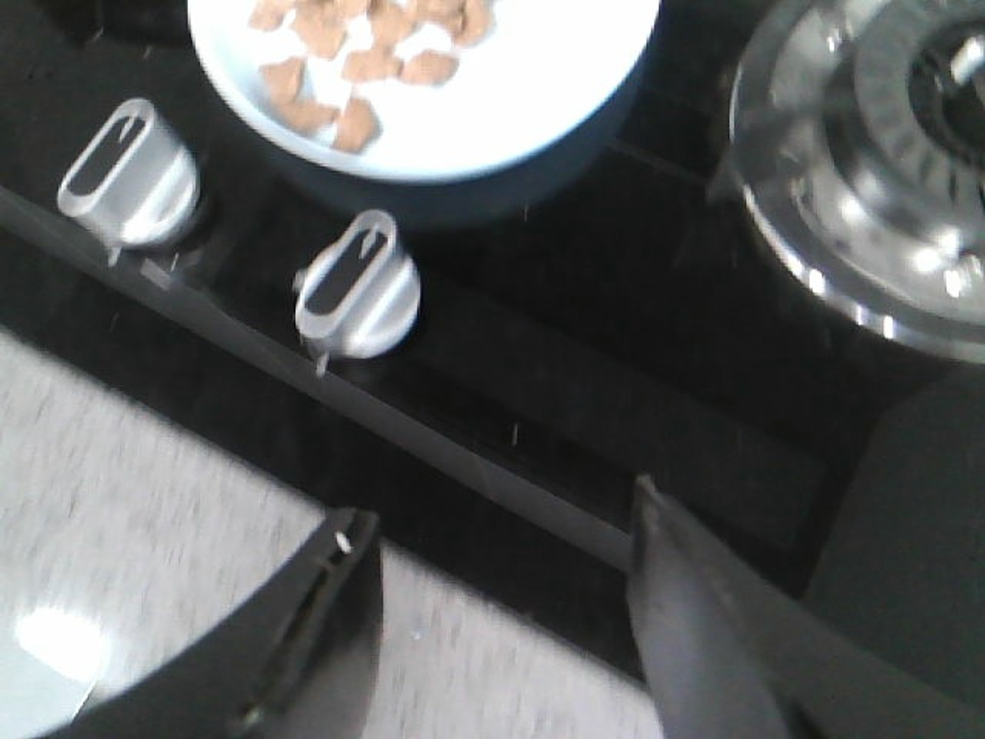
The black stove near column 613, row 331 lies at roughly 10.9 inches from the camera.
The lateral shift required before the jaws line up with the black stove is 1.6 inches to the right.
